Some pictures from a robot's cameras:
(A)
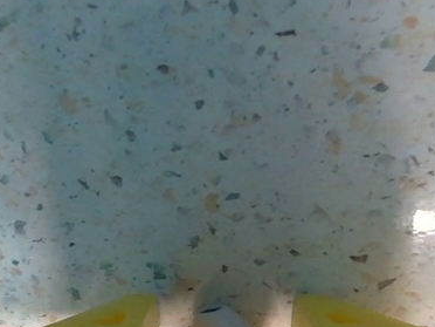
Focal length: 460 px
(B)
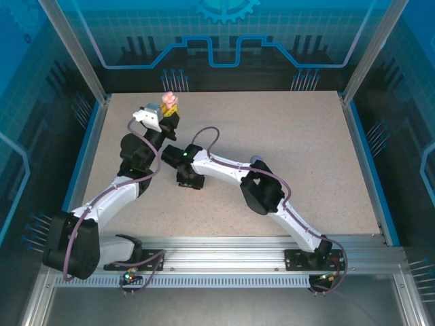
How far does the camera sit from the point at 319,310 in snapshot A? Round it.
3 inches from the camera.
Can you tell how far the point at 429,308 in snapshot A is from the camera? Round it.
Roughly 3 inches.
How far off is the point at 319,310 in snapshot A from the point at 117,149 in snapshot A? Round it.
Approximately 2 inches.
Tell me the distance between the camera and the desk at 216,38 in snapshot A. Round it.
I'd say 3 inches.
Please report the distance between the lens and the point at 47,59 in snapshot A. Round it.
That's 3 inches.
